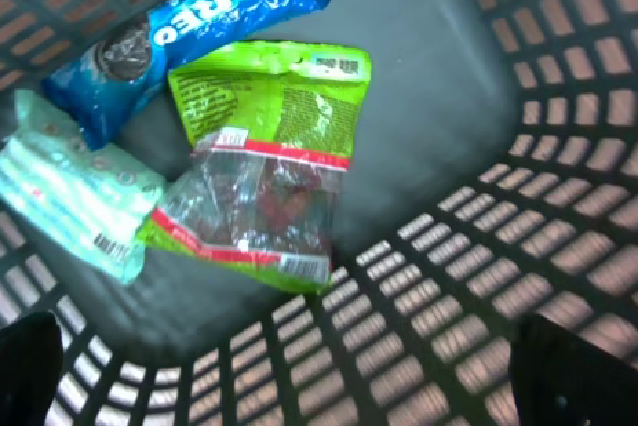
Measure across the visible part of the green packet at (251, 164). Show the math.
True size ≈ 15.7 cm
Endpoints: (230, 267), (276, 43)
Size in the image = √((276 − 230)² + (267 − 43)²) = 229 px
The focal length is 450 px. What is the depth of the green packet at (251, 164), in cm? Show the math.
Distance from the camera = focal length × true size ÷ size in the image = 450 × 15.7 ÷ 229 = 30.9 cm
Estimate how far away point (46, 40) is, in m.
0.27
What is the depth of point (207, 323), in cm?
33.9
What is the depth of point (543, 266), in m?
0.22
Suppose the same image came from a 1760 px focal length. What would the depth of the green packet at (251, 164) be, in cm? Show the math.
Distance from the camera = focal length × true size ÷ size in the image = 1760 × 15.7 ÷ 229 = 120.7 cm
